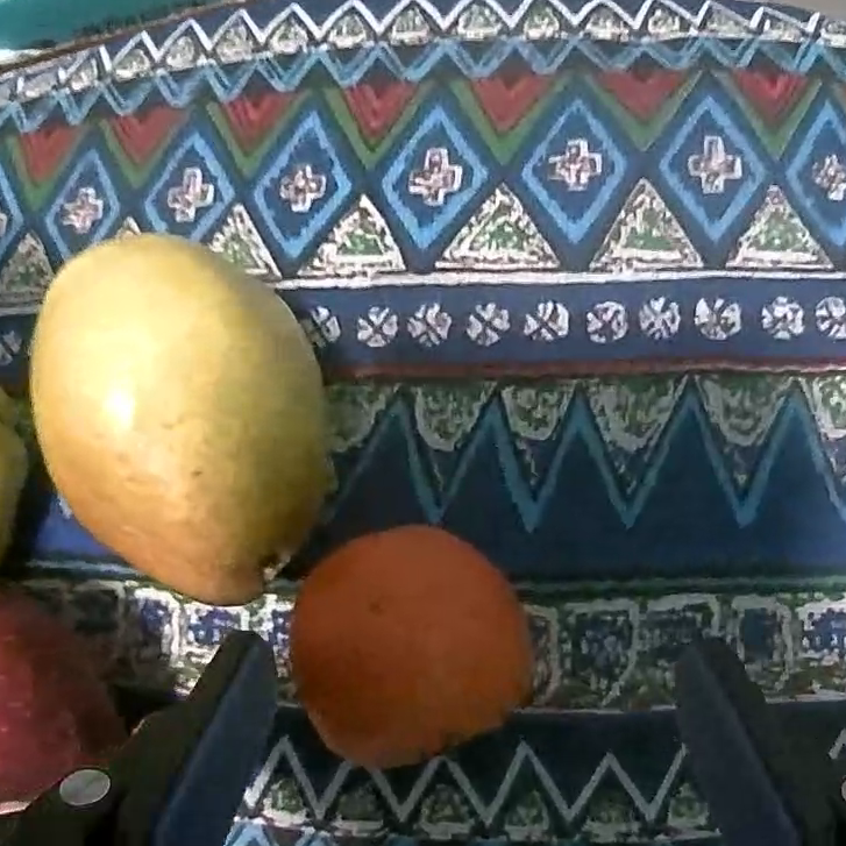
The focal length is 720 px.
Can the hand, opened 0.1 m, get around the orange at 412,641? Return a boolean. true
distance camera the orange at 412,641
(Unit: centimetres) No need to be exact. 12
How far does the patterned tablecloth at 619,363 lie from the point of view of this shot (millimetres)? 167
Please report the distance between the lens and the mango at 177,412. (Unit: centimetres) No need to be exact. 11
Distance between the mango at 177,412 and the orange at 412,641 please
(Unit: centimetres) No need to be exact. 6
